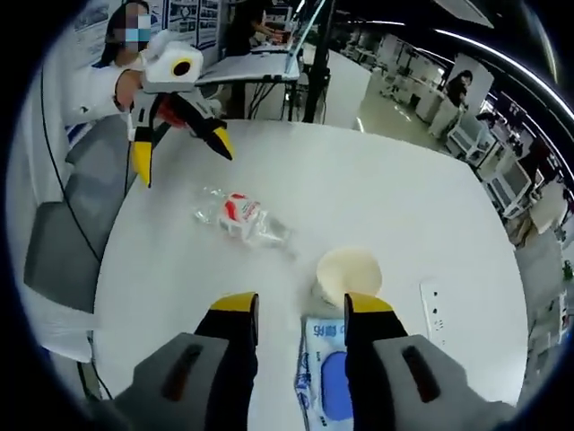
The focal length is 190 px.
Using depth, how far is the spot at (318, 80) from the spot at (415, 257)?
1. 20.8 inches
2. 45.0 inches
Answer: 1
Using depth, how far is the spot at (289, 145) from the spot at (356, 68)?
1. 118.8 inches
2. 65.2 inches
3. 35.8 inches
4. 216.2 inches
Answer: 2
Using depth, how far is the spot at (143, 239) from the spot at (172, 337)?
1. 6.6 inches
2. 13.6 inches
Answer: 1
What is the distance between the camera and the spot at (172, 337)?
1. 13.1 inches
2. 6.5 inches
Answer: 2
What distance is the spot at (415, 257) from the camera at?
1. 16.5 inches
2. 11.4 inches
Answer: 2
